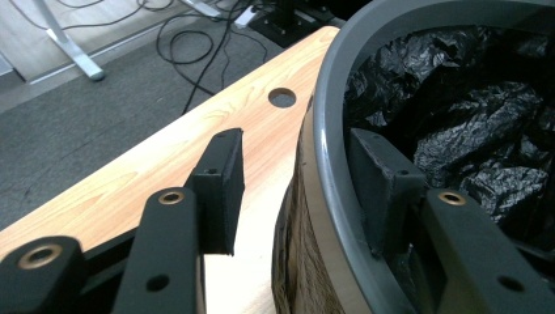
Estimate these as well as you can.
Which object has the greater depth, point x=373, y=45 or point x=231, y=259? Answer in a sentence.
Between point x=373, y=45 and point x=231, y=259, the more distant from the lens is point x=231, y=259.
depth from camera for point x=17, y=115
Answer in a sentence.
The photo places point x=17, y=115 at a depth of 48.3 inches.
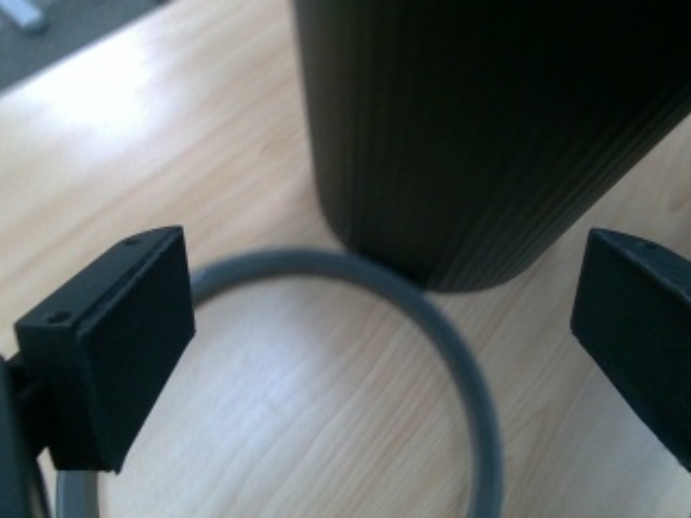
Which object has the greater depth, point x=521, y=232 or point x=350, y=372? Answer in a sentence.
Between point x=521, y=232 and point x=350, y=372, the more distant from the lens is point x=350, y=372.
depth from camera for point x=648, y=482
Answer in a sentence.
The photo places point x=648, y=482 at a depth of 11.1 inches.
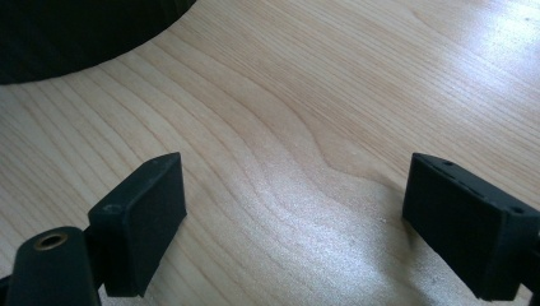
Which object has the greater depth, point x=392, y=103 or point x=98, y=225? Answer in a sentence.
Between point x=392, y=103 and point x=98, y=225, the more distant from the lens is point x=392, y=103.
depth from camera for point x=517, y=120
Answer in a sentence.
The photo places point x=517, y=120 at a depth of 4.8 inches.
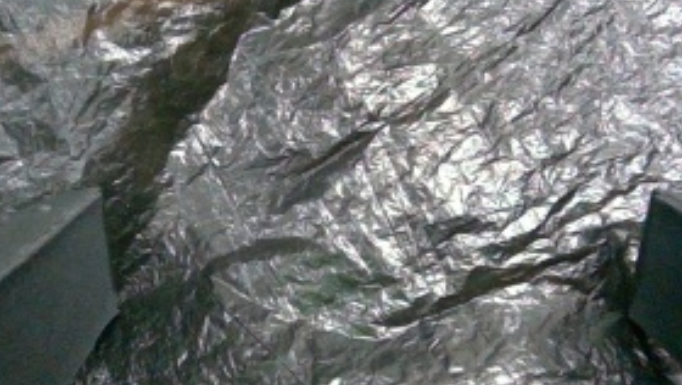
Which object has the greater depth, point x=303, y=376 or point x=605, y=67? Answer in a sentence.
Between point x=303, y=376 and point x=605, y=67, the more distant from the lens is point x=605, y=67.
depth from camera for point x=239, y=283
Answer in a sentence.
The photo places point x=239, y=283 at a depth of 3.9 inches.
